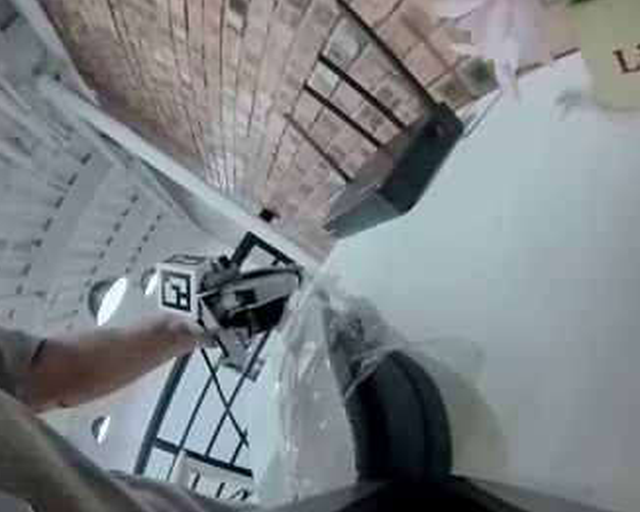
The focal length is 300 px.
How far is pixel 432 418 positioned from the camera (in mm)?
116

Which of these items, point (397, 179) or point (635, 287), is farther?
point (397, 179)

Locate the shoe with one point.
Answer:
(395, 418)

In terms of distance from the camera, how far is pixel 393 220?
14.69 inches

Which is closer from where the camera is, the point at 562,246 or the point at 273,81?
the point at 562,246

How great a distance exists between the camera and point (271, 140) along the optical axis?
1041 millimetres

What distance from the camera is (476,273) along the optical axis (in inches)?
6.77

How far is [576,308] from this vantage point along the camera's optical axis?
3.73 inches

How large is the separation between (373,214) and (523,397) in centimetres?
32.3

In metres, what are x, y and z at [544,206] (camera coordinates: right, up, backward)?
(0.134, 0.038, -0.151)

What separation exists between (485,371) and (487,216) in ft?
0.416

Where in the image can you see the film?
(311, 381)

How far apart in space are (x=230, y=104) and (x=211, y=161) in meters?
0.787

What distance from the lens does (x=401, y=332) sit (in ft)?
0.677

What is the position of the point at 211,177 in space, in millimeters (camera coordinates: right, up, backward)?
(-706, 509, -2029)

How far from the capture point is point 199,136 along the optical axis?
144.4cm

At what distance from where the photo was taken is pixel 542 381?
0.089 metres

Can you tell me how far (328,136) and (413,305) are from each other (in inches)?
27.48

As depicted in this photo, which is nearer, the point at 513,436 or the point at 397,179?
the point at 513,436
